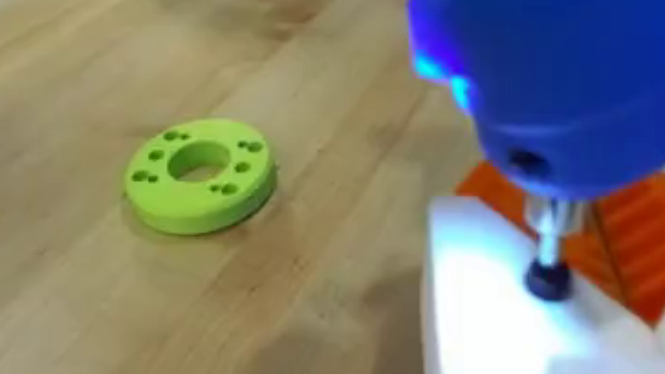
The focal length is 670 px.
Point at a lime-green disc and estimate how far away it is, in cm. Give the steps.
Location: (198, 176)
Edge pixels: (126, 195), (272, 159)
Apparent size = sqrt((272 - 126)**2 + (195 - 159)**2) = 150 px
True size ~ 8.5 cm
Depth = focal length * true size / apparent size = 670 * 8.5 / 150 = 38.0 cm
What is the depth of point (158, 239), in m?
0.383
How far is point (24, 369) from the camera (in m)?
0.318
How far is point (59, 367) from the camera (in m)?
0.319
